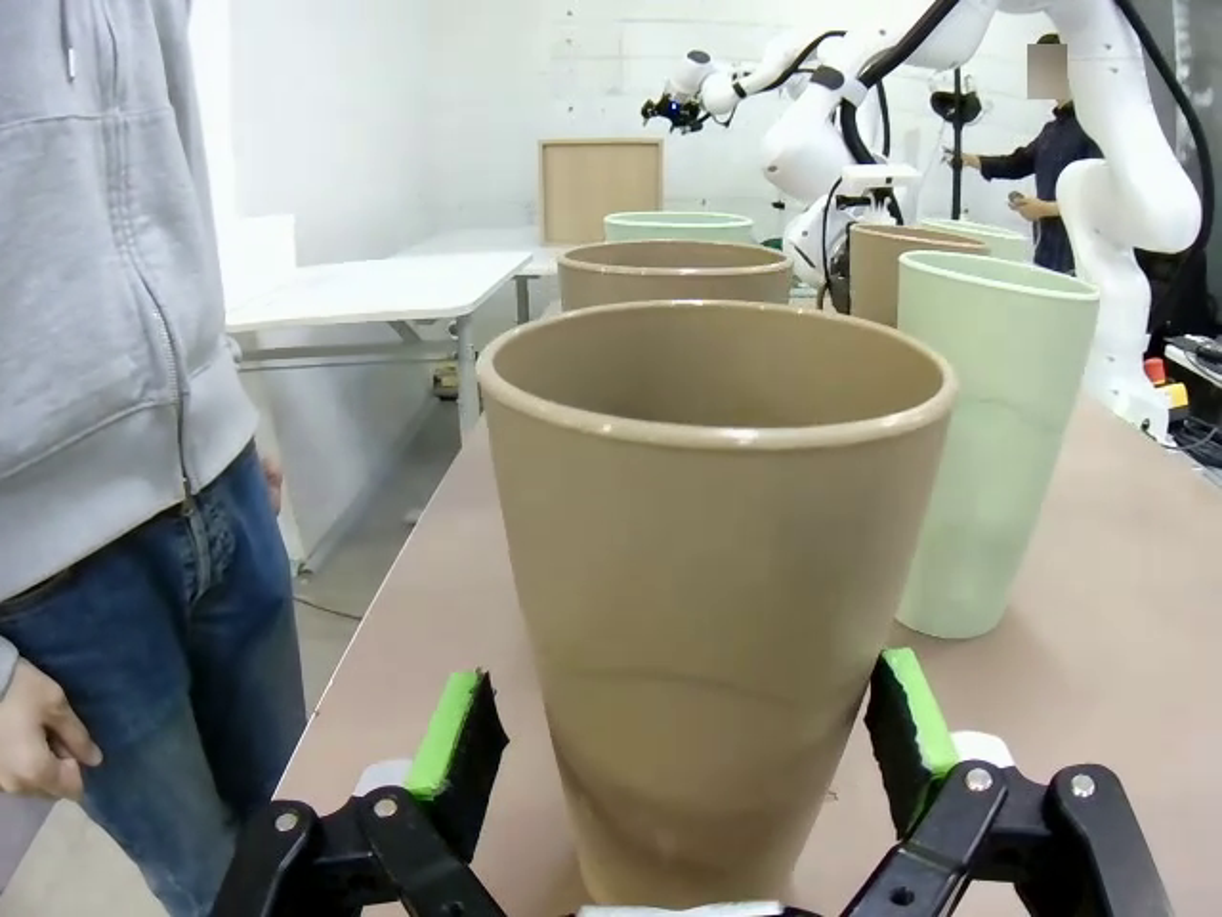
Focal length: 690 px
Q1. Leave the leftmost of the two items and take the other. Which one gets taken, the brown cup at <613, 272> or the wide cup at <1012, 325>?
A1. the wide cup

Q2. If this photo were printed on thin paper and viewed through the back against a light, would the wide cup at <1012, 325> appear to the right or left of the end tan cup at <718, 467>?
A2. left

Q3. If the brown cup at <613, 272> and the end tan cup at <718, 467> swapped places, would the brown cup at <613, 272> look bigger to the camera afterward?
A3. yes

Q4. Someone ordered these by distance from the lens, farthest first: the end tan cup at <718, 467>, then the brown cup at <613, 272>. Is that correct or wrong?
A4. wrong

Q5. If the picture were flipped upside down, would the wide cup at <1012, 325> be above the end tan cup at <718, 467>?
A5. no

